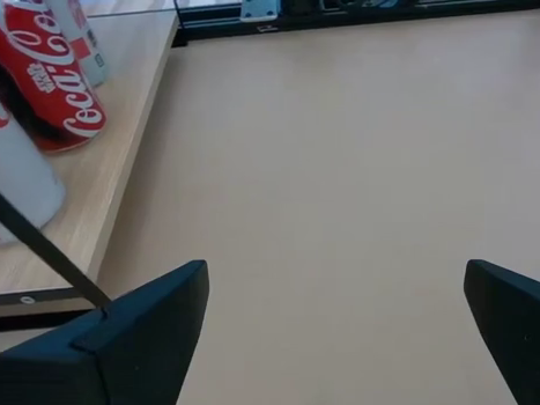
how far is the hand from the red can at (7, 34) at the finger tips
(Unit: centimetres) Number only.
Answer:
25.6
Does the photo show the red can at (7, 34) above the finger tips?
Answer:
yes
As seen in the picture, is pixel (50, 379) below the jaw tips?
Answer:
yes
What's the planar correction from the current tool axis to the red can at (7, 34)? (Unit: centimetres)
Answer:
left 19.1, then up 8.0
